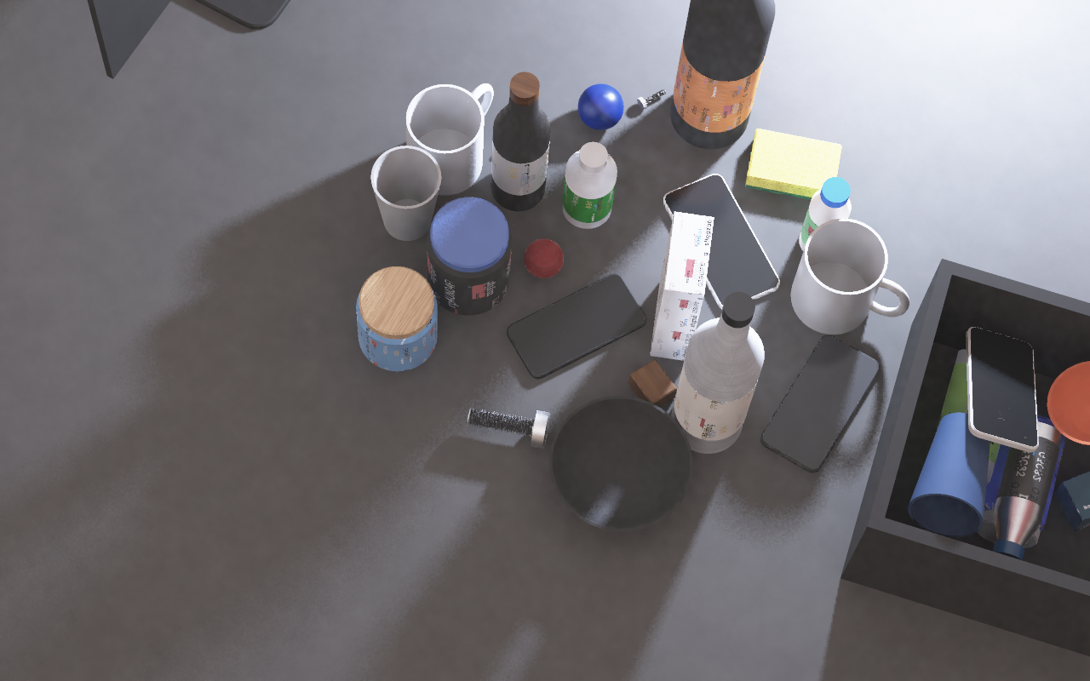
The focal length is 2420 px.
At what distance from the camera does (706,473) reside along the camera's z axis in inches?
99.57

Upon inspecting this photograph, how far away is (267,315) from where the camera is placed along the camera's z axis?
2578 millimetres

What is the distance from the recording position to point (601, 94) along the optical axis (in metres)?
2.639

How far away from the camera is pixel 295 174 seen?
8.673ft

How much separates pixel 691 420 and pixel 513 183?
1.071ft

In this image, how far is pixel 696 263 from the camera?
2429mm

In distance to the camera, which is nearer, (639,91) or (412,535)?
(412,535)

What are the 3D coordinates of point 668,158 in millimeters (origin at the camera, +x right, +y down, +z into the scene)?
(137, -201, 2669)

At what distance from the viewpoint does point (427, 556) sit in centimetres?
248.2

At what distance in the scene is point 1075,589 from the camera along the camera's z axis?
2318 millimetres

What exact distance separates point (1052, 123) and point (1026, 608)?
23.61 inches

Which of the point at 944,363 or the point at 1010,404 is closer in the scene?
the point at 1010,404

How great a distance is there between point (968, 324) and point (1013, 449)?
6.33 inches

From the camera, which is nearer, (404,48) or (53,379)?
(53,379)

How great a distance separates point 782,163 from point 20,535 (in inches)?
35.55

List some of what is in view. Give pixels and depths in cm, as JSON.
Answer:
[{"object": "ball", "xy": [543, 258], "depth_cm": 257.2}, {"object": "jar", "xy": [469, 255], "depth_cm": 248.0}]

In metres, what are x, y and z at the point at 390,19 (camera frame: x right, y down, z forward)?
(-0.174, -0.362, 2.723)

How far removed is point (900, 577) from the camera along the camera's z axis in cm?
243.3
